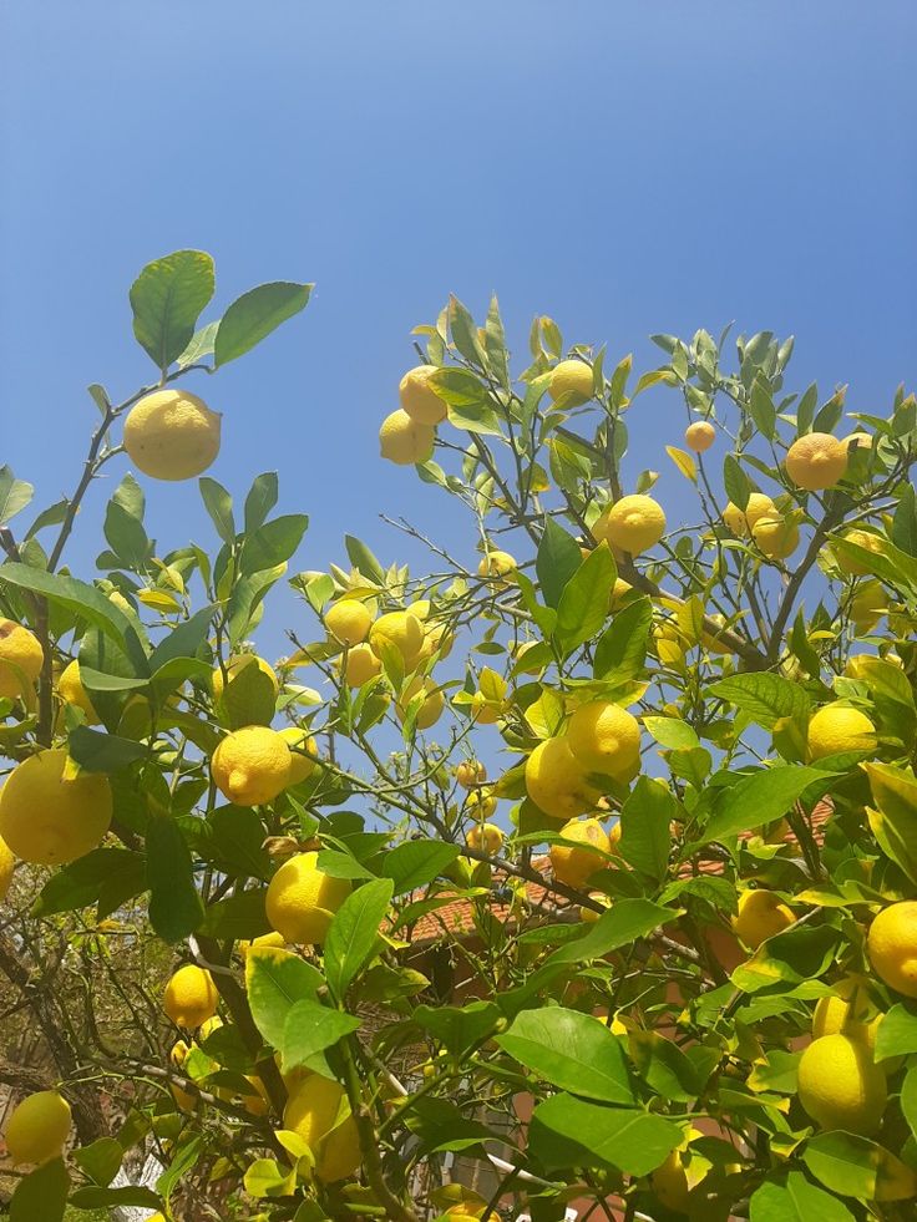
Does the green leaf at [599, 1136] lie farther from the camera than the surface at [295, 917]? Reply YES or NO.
NO
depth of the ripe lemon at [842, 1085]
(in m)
0.832 metres
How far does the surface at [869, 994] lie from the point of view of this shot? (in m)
0.881 metres
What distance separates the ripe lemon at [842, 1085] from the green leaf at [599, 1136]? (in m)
0.205 metres
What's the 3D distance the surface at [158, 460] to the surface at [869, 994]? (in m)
0.729 metres
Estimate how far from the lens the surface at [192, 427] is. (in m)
1.039 metres
